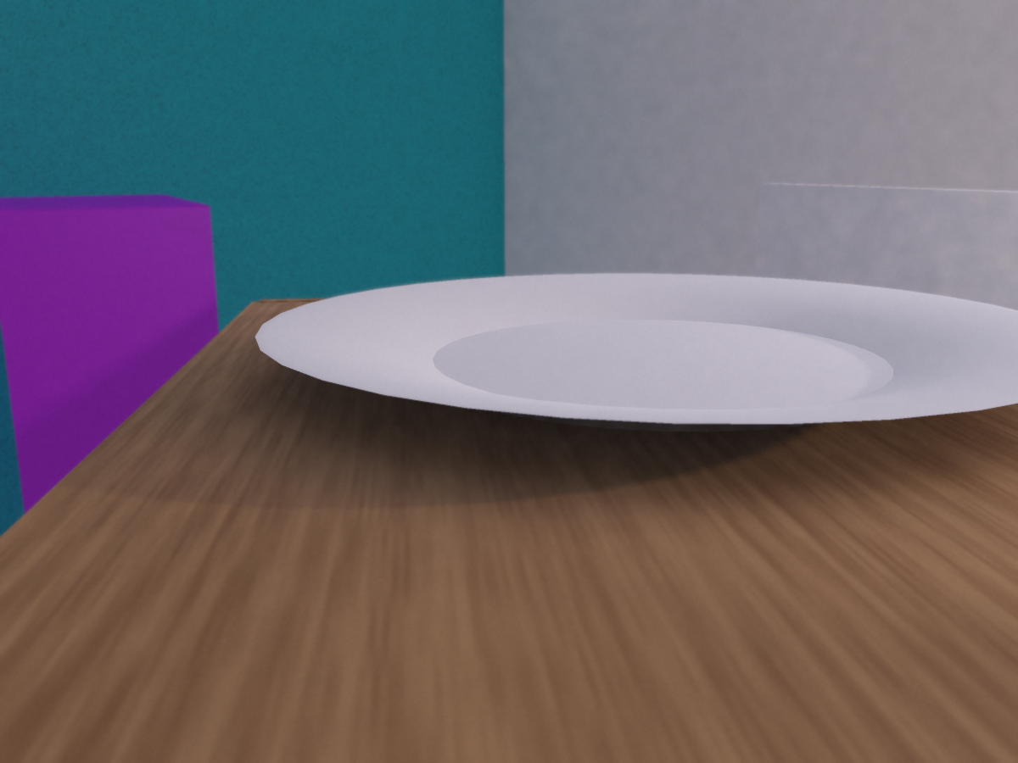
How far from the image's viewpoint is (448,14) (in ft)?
12.584

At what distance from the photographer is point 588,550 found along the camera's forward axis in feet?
0.561

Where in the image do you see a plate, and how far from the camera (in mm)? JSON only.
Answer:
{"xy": [660, 349], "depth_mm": 327}

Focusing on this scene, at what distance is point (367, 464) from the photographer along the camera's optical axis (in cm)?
21.9

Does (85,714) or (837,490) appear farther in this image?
(837,490)

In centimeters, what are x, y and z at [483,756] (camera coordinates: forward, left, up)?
(11.2, 0.3, -4.4)

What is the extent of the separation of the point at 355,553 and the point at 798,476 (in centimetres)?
9.9

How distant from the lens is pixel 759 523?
0.601 feet

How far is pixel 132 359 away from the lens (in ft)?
6.387

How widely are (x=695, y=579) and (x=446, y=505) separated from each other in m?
0.055

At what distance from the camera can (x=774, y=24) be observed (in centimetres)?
321.7

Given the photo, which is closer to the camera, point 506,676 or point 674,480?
point 506,676

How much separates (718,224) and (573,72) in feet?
2.952

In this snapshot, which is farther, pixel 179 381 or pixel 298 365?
pixel 179 381

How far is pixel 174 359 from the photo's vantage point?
1.983 metres

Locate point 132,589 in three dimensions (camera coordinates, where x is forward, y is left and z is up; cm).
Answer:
(15.6, 6.1, -3.4)

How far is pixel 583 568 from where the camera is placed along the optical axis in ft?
0.537

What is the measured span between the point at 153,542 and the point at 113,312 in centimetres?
188.7
